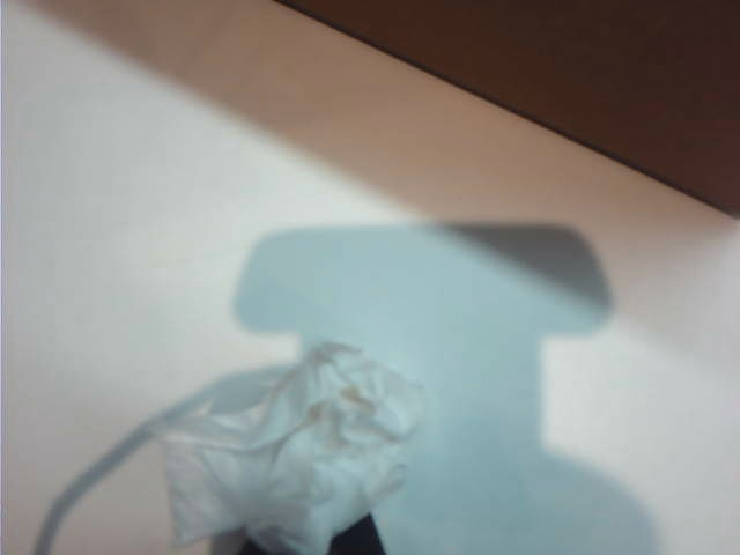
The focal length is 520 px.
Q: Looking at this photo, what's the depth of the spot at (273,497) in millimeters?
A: 102 millimetres.
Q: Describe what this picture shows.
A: A crumpled white tissue with brownish stains is at the bottom of the view above a pale surface, with shadows cast across the surface and a dark brown object in the upper right corner.
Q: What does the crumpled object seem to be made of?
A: It seems to be made of thin white paper, like a tissue.
